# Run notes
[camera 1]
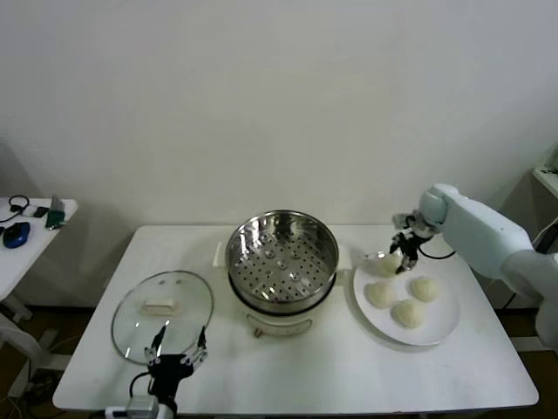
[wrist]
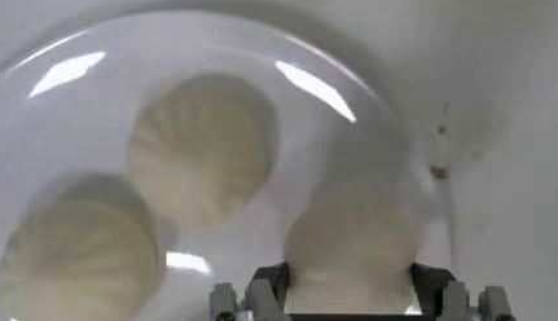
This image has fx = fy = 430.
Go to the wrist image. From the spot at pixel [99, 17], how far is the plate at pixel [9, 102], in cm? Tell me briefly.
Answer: Estimated: 7.9 centimetres.
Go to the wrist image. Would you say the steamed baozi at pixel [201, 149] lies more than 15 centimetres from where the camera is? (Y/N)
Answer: Y
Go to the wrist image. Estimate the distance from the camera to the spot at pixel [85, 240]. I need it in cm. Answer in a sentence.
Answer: Its depth is about 28.3 centimetres.
